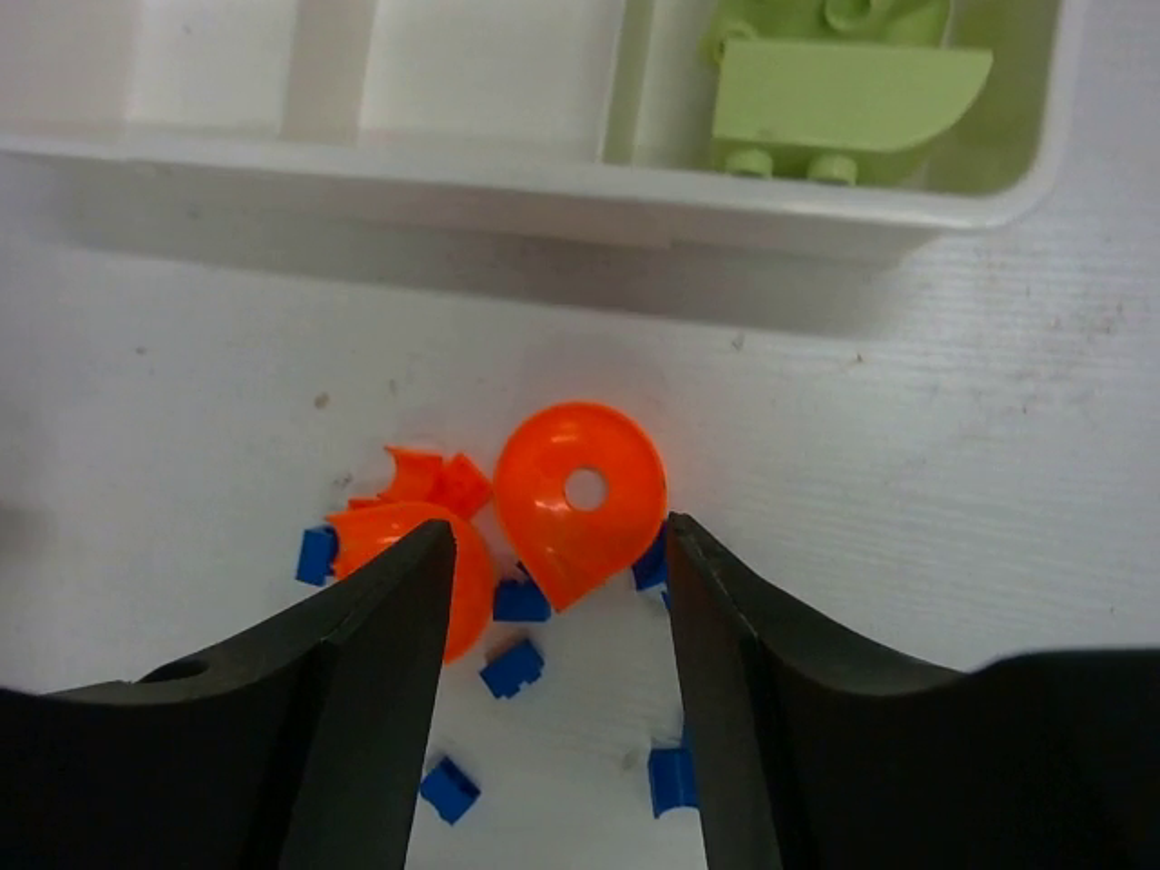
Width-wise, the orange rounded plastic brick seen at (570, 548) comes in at 46 millimeters.
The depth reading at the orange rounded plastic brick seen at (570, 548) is 197 millimeters.
